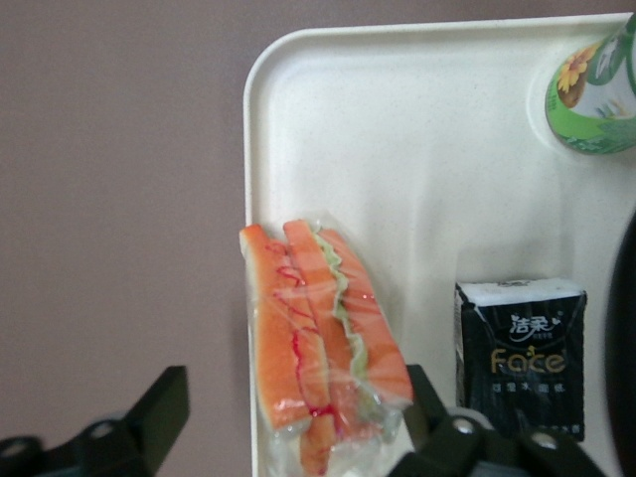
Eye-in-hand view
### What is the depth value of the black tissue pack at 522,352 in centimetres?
17.0

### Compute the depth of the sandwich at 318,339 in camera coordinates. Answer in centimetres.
12.0

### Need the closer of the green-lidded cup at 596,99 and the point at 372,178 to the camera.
green-lidded cup at 596,99

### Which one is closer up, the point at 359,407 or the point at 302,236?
point at 359,407

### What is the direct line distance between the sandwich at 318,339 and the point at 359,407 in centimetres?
2.4

